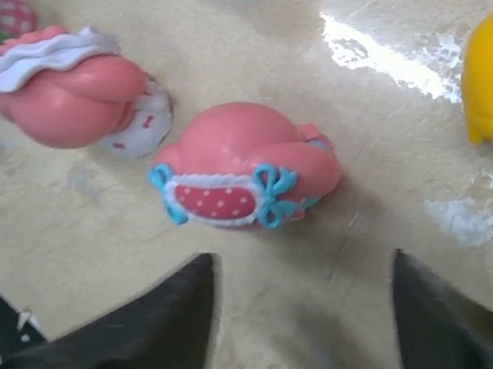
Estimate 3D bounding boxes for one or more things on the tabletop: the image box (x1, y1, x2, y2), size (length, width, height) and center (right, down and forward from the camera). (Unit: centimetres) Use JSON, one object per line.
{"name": "pink hair figurine", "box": [150, 103, 341, 229], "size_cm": [5.0, 3.5, 5.6], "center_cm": [0.7, -0.4, 16.8]}

